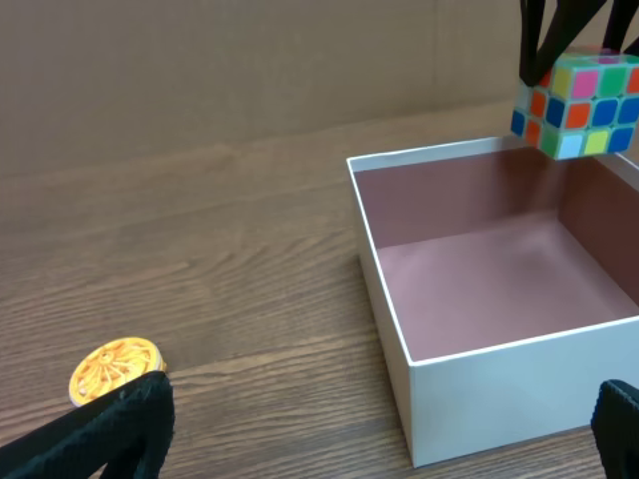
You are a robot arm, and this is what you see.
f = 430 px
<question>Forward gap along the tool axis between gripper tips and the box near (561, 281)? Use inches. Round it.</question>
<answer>9 inches</answer>
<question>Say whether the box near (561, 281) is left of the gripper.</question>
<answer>No</answer>
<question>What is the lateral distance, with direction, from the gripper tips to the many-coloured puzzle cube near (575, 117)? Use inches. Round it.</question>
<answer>4 inches right</answer>
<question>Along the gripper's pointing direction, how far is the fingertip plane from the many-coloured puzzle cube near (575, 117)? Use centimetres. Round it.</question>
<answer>19 centimetres</answer>
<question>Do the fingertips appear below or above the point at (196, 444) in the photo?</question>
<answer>Above</answer>
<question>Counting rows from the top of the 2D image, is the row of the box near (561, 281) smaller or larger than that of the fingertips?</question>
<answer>Smaller</answer>
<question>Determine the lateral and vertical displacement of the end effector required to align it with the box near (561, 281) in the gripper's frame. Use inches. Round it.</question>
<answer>5 inches right, 4 inches down</answer>
